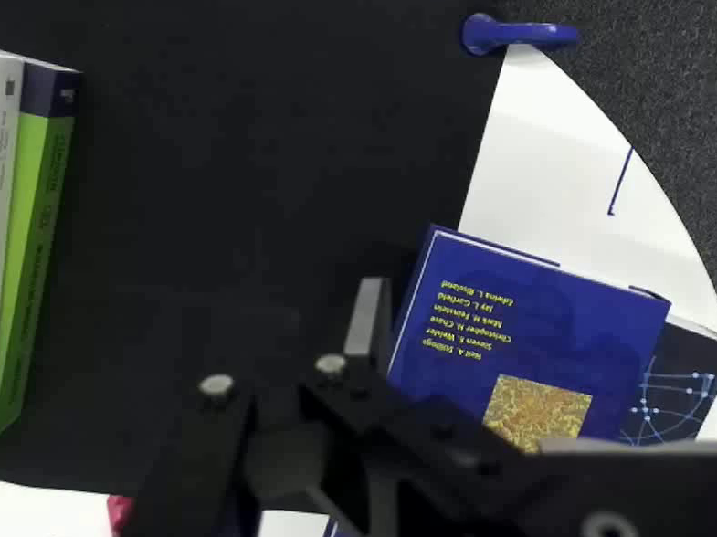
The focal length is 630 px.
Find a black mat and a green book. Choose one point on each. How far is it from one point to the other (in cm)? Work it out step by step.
Black mat: pixel (243, 152), depth ≈ 44.7 cm
Green book: pixel (31, 282), depth ≈ 41.8 cm
Gap in the image plane ≈ 16.1 cm
Depth gap = 44.7 - 41.8 = 2.9 cm
Distance = sqrt(gap in the image plane^2 + depth gap^2) = sqrt(16.1^2 + 2.9^2) = 16.4 cm
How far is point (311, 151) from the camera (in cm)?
45.5
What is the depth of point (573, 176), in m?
0.497
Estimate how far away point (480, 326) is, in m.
0.421
